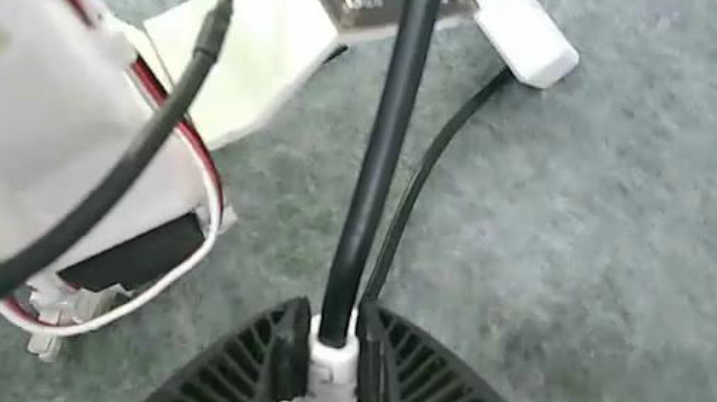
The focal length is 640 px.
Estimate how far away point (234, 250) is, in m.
0.257
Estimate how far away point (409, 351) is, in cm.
11.6
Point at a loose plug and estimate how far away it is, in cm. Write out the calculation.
Pixel: (522, 22)
Edges: (491, 42), (541, 4)
Size in pixels = √((541 − 491)² + (42 − 4)²) = 63 px
Actual size ≈ 2.7 cm
Distance = focal length × actual size ÷ size in pixels = 640 × 2.7 ÷ 63 = 27.4 cm
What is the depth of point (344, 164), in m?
0.277
